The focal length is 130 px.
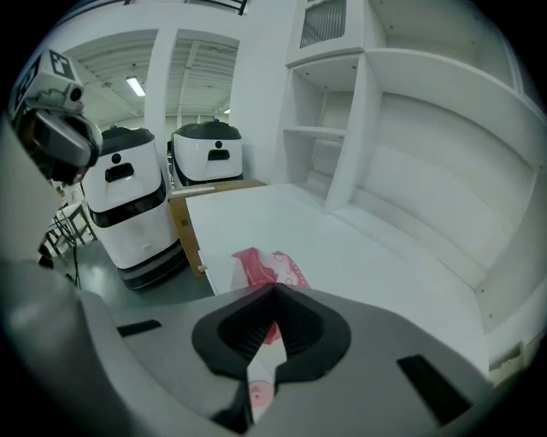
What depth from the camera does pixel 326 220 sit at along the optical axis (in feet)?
1.237

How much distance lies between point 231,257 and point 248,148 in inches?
47.30

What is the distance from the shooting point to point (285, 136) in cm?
47.2

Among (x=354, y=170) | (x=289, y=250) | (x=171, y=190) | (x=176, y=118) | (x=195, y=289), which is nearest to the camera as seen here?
(x=289, y=250)

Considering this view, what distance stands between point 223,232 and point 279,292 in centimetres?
21.8

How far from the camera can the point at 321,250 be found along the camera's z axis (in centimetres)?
26.8

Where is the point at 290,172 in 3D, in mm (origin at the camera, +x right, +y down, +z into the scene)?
(72, -221, 593)

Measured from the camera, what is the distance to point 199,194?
0.660 metres

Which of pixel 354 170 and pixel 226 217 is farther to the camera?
pixel 354 170

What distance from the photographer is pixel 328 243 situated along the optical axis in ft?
0.949

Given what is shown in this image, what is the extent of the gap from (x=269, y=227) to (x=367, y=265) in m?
0.245

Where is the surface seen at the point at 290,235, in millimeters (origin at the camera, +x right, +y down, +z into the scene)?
(35, 40, 296)

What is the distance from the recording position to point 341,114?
1.493 ft

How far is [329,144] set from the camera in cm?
54.9

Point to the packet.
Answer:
[269, 267]

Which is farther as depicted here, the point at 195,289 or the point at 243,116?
the point at 243,116

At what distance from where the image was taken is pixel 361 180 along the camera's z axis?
0.484m

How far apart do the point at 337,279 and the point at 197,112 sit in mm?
6620
